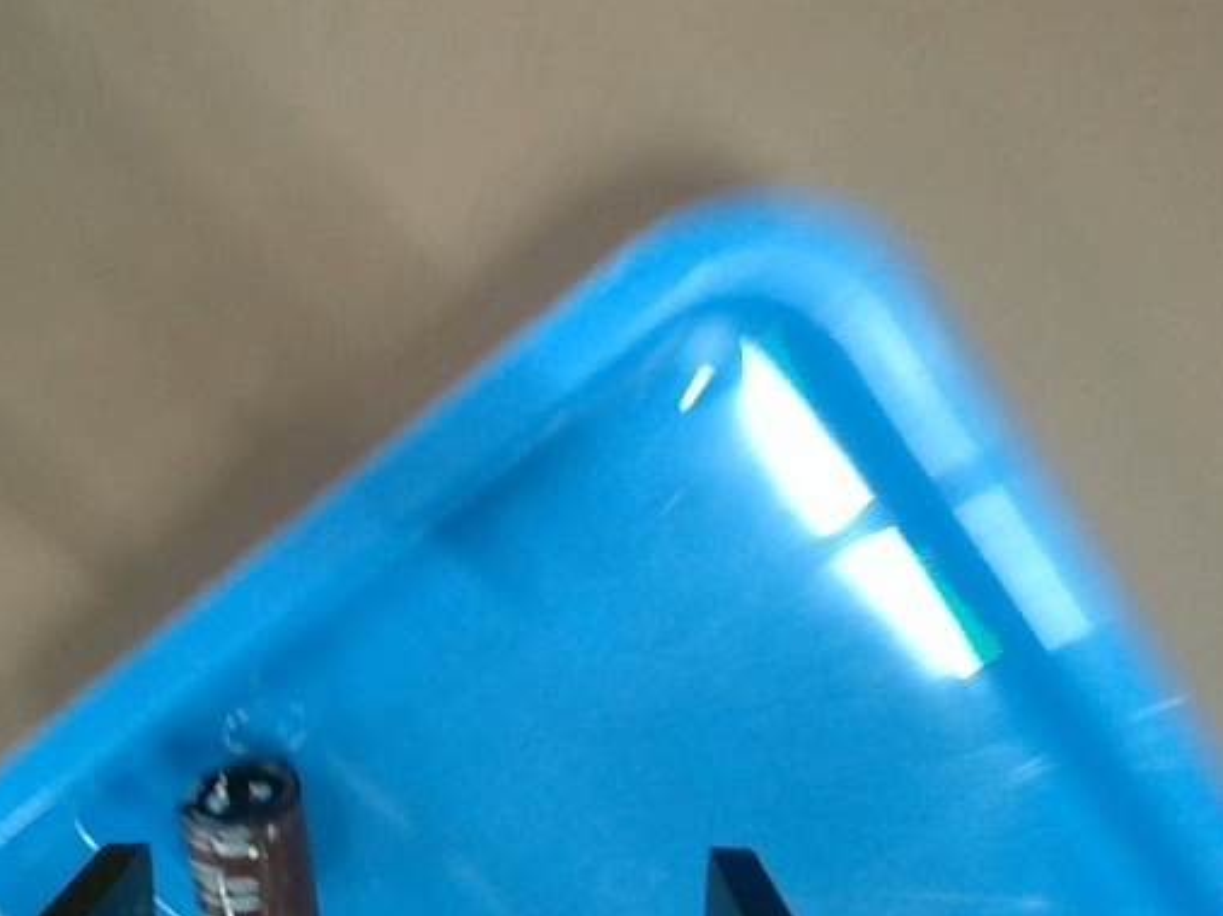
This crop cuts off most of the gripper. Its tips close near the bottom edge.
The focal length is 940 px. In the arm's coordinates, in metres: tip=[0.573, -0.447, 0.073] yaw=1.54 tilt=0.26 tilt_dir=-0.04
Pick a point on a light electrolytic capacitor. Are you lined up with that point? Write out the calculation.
Light electrolytic capacitor: pixel (252, 864)
Going straight down, the gripper lands at: (446, 699)
Error right in the picture: about -0.042 m
Error up in the picture: about -0.021 m
Picture right, in the arm's axes = (cos(yaw), sin(yaw)) = (cos(1.54), sin(1.54)) = (0.031, 1.000)
Picture up, in the arm's axes = (-sin(yaw), cos(yaw)) = (-1.000, 0.031)
Move = error right * picture right + error up * picture up = -0.042 * (0.031, 1.000) + (-0.021) * (-1.000, 0.031) = (0.020, -0.043) m
Goal = tip + move = (0.573, -0.447) + (0.020, -0.043) = (0.593, -0.490) m
Distance to move = sqrt(0.020^2 + (-0.043)^2) = 0.047 m
Lined up (within 0.02 m)? 0.047 >= 0.02, so no
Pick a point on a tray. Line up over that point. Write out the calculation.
Tray: pixel (530, 511)
Going straight down, the gripper lands at: (446, 699)
Error right in the picture: about 0.021 m
Error up in the picture: about 0.049 m
Picture right, in the arm's axes = (cos(yaw), sin(yaw)) = (cos(1.54), sin(1.54)) = (0.031, 1.000)
Picture up, in the arm's axes = (-sin(yaw), cos(yaw)) = (-1.000, 0.031)
Move = error right * picture right + error up * picture up = 0.021 * (0.031, 1.000) + 0.049 * (-1.000, 0.031) = (-0.048, 0.023) m
Goal = tip + move = (0.573, -0.447) + (-0.048, 0.023) = (0.525, -0.424) m
Distance to move = sqrt((-0.048)^2 + 0.023^2) = 0.053 m
Lined up before moving (within 0.02 m)? 0.053 >= 0.02, so no
